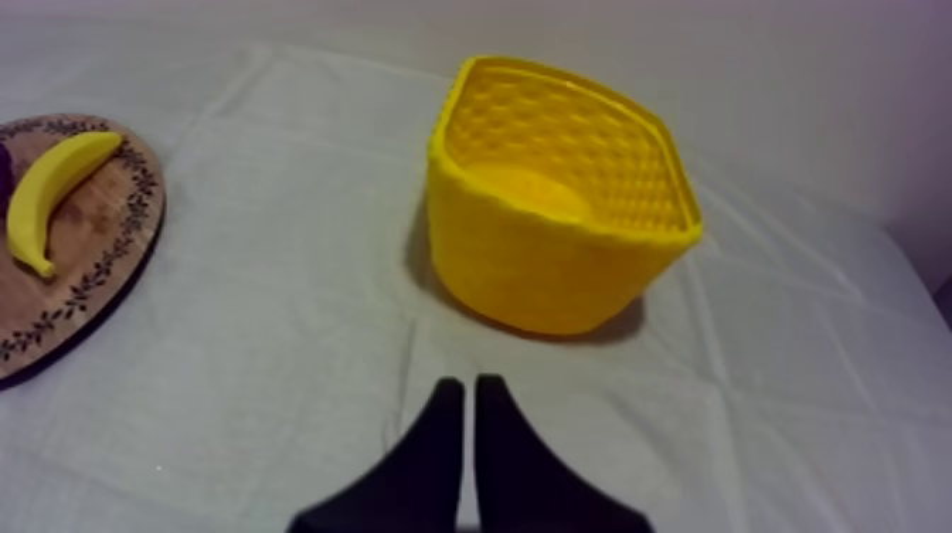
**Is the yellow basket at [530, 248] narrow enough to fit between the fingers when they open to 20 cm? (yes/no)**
yes

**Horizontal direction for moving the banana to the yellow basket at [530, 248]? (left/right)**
right

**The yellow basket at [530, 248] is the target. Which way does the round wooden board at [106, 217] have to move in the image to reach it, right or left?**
right

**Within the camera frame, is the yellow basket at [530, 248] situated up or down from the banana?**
down

